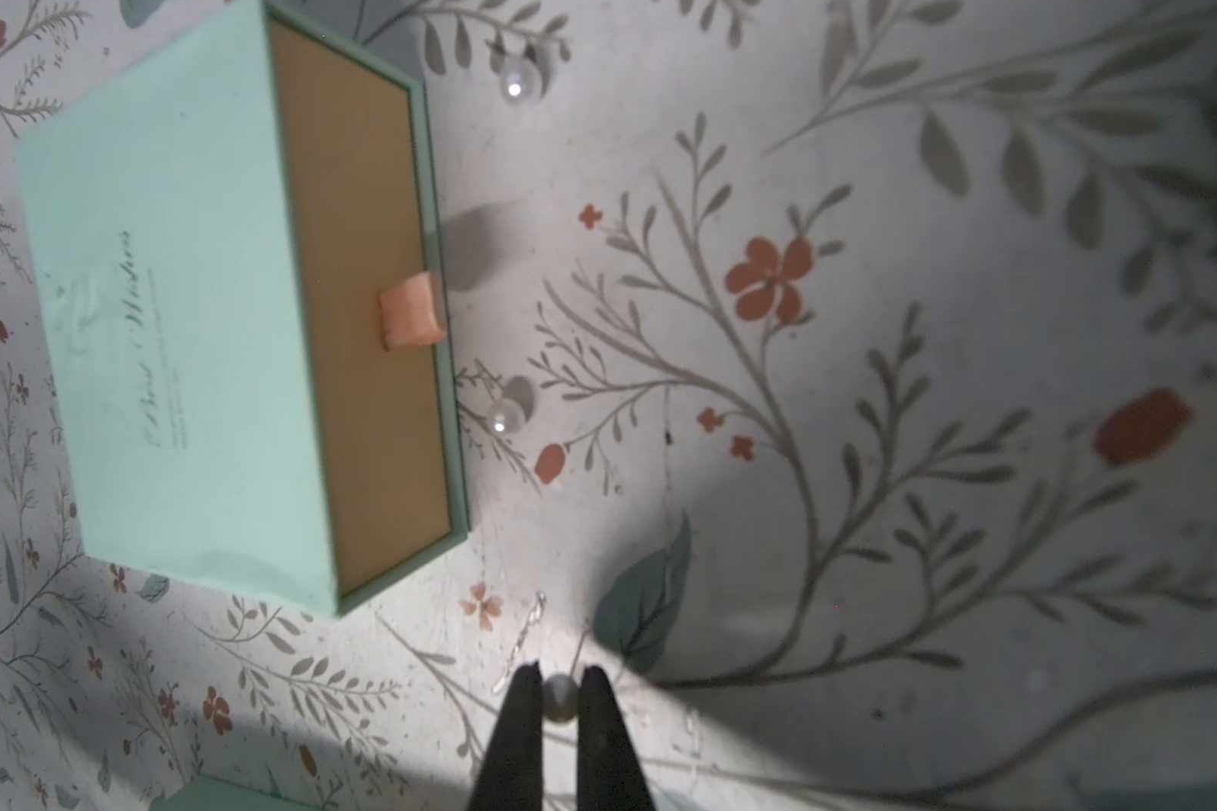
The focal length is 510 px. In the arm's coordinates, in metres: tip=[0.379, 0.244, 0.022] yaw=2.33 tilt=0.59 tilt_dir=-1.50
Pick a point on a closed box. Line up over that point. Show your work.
Closed box: pixel (174, 311)
Going straight down, the gripper lands at: (595, 665)
Error right in the picture ≈ -0.067 m
Error up in the picture ≈ 0.065 m
Picture right, in the arm's axes = (cos(yaw), sin(yaw)) = (cos(2.33), sin(2.33)) = (-0.688, 0.725)
Picture up, in the arm's axes = (-sin(yaw), cos(yaw)) = (-0.725, -0.688)
Move = error right · picture right + error up · picture up = -0.067 · (-0.688, 0.725) + 0.065 · (-0.725, -0.688) = (-0.001, -0.093) m
Target = tip + move = (0.379, 0.244) + (-0.001, -0.093) = (0.378, 0.151) m
Length of the move = √((-0.001)² + (-0.093)²) = 0.093 m
Lined up to begin with (within 0.02 m)? 0.093 ≥ 0.02, so no
